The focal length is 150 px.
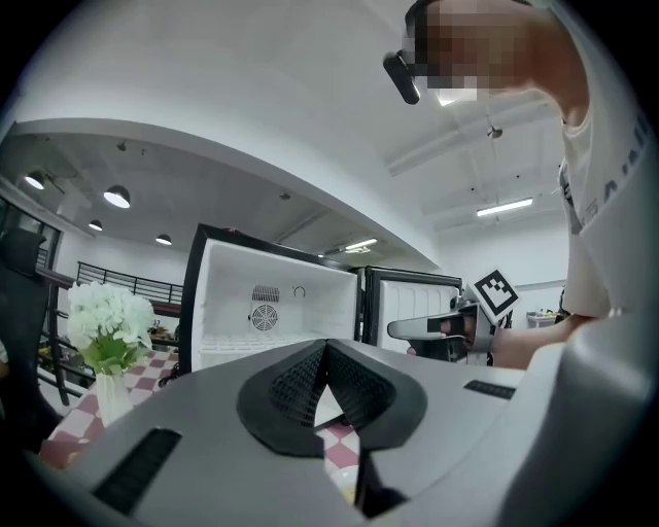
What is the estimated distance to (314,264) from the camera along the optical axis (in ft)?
1.166

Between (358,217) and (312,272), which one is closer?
(312,272)

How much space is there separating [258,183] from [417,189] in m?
3.093

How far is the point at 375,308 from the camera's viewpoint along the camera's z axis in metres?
0.392

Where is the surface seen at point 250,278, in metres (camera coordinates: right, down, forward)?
(-0.229, 0.043, 0.440)

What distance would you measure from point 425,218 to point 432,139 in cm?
207.4

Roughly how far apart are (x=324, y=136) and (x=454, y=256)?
418.2 centimetres

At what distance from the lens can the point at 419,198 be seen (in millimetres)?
3023

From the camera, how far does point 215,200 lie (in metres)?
2.639

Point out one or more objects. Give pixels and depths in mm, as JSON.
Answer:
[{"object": "fridge", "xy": [273, 309], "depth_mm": 473}]

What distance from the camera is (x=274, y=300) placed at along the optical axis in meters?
0.490

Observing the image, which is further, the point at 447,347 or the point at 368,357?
the point at 447,347

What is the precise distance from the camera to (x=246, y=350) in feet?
0.879

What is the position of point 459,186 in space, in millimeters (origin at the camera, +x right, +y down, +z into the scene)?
(2757, -1612, 2451)

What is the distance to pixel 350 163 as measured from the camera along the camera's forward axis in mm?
1838

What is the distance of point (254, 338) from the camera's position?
0.371 meters

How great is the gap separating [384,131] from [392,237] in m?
1.692

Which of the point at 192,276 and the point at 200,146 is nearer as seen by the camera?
the point at 192,276
